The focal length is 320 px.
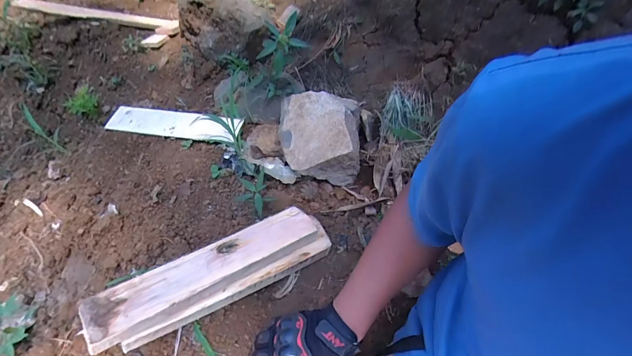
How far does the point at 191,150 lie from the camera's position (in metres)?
0.834

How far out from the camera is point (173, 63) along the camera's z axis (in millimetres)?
1114

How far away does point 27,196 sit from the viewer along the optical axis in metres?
0.682

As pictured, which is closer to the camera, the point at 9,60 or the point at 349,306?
the point at 349,306

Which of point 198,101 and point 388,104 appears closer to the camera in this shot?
point 388,104

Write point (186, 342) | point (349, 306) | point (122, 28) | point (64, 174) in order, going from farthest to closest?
point (122, 28)
point (64, 174)
point (186, 342)
point (349, 306)

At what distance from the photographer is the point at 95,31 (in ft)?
3.776

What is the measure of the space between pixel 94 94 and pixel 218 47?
1.443ft

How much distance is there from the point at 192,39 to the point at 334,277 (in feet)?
3.232

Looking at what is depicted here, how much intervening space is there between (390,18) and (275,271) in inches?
30.04

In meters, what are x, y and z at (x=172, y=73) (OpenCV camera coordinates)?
(-0.494, -0.359, 1.094)

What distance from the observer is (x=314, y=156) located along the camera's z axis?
70.0cm

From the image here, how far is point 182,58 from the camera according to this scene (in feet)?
3.654

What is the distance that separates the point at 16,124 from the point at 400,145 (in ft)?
4.013

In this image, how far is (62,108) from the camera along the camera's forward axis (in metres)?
1.027

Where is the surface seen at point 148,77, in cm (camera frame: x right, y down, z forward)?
(-57.1, -34.2, 108.5)

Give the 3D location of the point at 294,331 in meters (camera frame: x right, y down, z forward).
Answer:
(-0.031, 0.217, 0.452)

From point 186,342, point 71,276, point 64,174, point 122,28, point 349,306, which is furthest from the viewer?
point 122,28

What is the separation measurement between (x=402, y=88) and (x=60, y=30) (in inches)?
48.71

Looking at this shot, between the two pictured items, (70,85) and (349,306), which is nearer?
(349,306)

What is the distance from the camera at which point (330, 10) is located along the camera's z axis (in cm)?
116.3

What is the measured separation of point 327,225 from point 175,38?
962 millimetres

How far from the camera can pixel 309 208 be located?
28.42 inches
